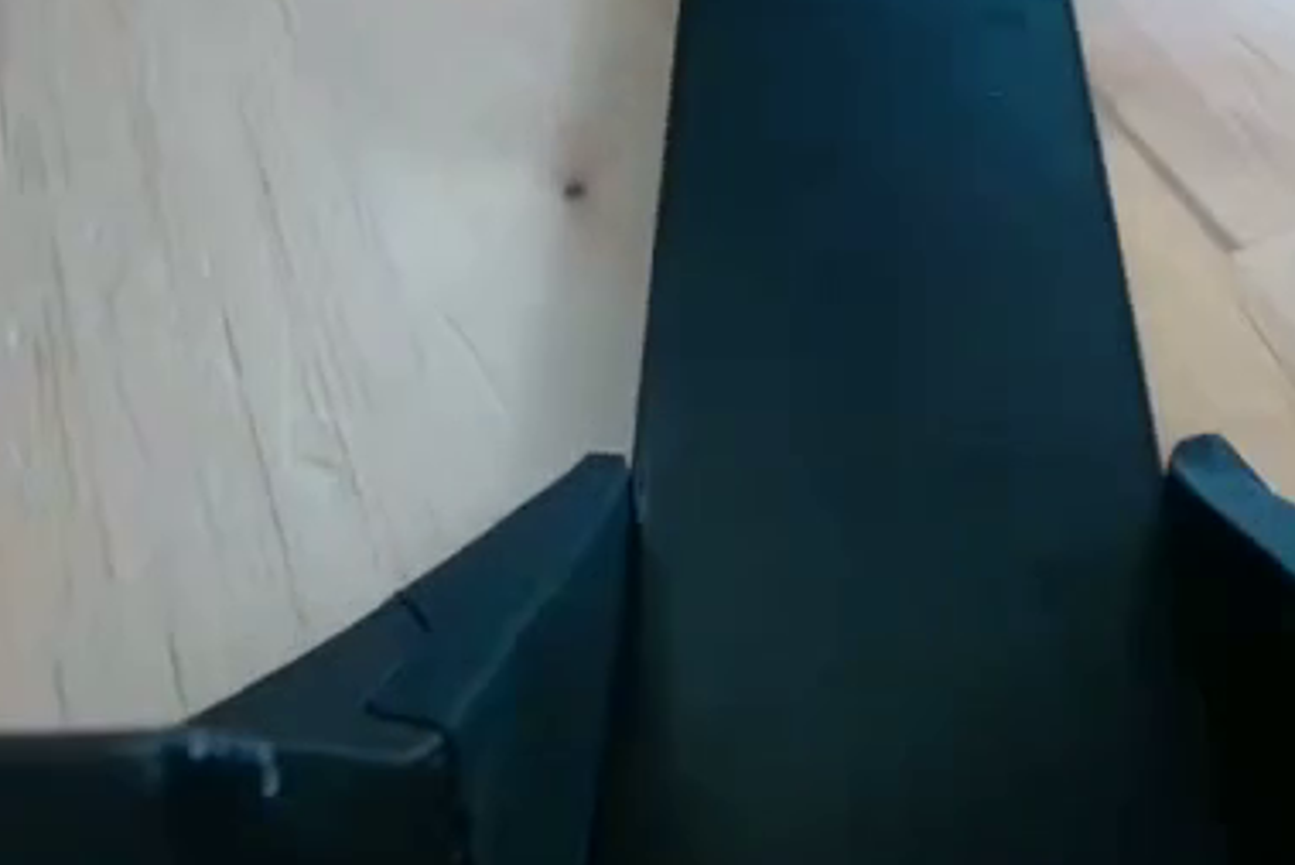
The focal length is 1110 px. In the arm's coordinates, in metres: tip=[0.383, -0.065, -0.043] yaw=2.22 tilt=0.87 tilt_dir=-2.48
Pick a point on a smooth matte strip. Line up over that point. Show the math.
Smooth matte strip: pixel (873, 319)
Where the gripper would land: (895, 511)
Offset right in the picture ≈ -0.003 m
Offset up in the picture ≈ 0.013 m
Picture right, in the arm's axes = (cos(yaw), sin(yaw)) = (cos(2.22), sin(2.22)) = (-0.605, 0.797)
Picture up, in the arm's axes = (-sin(yaw), cos(yaw)) = (-0.797, -0.605)
Move = offset right * picture right + offset up * picture up = -0.003 * (-0.605, 0.797) + 0.013 * (-0.797, -0.605) = (-0.009, -0.010) m
Goal = tip + move = (0.383, -0.065) + (-0.009, -0.010) = (0.374, -0.075) m
Distance to move = sqrt((-0.009)^2 + (-0.010)^2) = 0.013 m
Lined up before the move (within 0.02 m)? 0.013 < 0.02, so yes
